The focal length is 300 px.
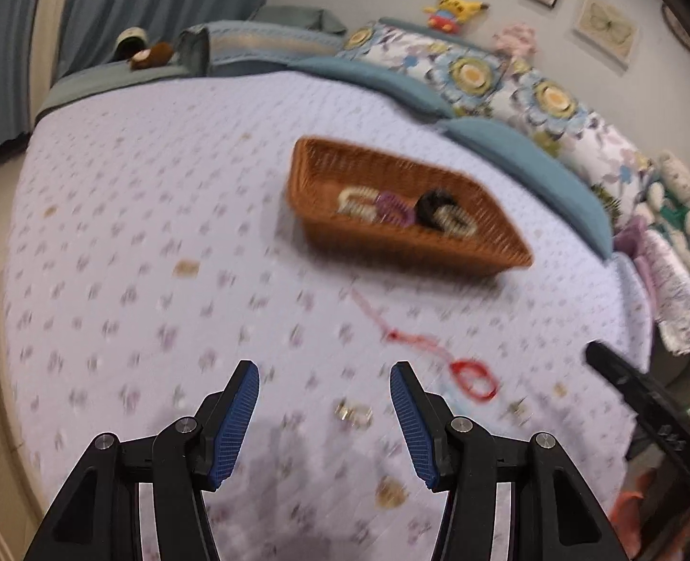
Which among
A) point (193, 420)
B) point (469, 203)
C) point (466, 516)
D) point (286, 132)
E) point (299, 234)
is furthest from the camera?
point (286, 132)

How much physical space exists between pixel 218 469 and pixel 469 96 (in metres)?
1.182

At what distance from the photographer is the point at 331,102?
744 mm

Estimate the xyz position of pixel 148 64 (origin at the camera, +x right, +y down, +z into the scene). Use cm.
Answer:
(-86.6, -100.0, 84.4)

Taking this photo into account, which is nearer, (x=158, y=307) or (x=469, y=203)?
(x=158, y=307)

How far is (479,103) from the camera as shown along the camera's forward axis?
86.1 centimetres

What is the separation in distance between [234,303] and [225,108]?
537 mm

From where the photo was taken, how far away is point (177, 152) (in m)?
0.352

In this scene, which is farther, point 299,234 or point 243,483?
point 299,234

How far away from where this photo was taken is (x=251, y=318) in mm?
210

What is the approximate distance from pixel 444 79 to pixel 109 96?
1.096 metres

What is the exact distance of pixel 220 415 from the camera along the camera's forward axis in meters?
0.075

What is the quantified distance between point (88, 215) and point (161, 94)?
584mm

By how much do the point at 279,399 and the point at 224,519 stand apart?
86 mm

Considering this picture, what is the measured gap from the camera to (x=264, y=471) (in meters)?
0.138

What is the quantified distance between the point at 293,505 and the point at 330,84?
1.084 m

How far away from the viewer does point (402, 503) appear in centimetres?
14.3

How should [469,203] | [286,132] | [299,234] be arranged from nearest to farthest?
[299,234]
[469,203]
[286,132]

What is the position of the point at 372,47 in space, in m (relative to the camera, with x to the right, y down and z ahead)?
(0.136, -0.989, 0.965)

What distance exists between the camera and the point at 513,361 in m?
0.260

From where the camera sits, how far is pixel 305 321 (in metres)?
0.223

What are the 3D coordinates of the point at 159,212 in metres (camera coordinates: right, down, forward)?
(-0.190, -0.072, 0.256)

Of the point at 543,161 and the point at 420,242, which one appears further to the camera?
the point at 543,161
